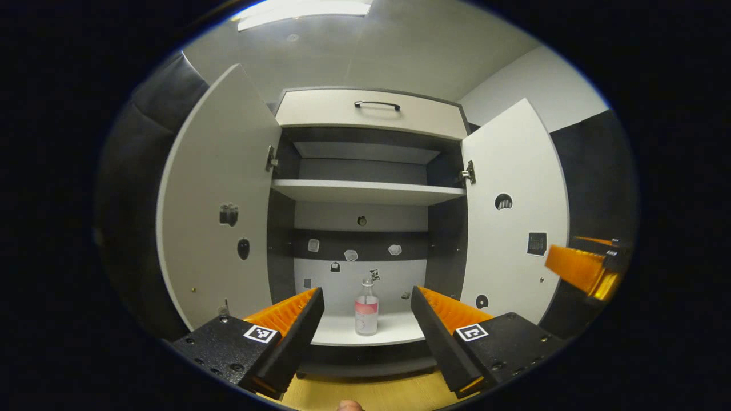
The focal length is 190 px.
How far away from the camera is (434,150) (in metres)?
0.503

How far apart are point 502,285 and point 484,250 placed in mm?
100

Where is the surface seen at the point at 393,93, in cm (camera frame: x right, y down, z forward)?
(7.9, -34.9, 39.6)

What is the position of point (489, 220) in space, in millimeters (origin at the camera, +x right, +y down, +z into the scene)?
(259, 29, 313)

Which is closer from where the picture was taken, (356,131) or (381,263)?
(356,131)

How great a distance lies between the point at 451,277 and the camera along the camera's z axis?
44.2 centimetres

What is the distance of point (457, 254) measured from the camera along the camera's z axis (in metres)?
0.435

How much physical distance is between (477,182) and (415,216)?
308 mm

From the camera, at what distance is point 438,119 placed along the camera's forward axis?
0.395 meters

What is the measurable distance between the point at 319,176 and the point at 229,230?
0.443 metres

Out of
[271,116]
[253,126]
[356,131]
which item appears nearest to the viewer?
[253,126]

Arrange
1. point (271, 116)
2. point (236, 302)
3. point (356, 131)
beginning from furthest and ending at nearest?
point (356, 131), point (271, 116), point (236, 302)

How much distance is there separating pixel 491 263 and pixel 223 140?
0.508 meters

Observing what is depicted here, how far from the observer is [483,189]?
13.26 inches

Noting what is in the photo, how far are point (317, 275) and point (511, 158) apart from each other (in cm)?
67.6

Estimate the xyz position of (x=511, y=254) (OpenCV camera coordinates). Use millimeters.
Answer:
(261, 94, 237)

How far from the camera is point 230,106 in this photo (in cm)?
15.9

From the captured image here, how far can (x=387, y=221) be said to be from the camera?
2.074ft

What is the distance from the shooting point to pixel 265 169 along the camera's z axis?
332mm

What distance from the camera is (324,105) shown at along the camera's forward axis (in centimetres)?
36.5

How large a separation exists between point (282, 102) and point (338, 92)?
5.86 inches

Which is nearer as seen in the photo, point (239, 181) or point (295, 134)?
point (239, 181)

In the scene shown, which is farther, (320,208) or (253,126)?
(320,208)
